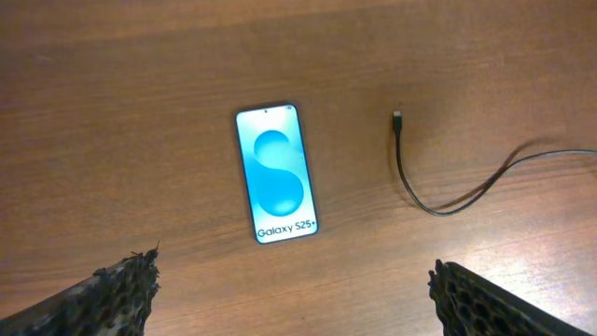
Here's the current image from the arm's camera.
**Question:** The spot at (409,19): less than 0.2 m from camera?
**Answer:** No

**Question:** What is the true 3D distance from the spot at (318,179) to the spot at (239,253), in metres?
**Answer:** 0.129 m

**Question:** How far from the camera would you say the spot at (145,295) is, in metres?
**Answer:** 0.094 m

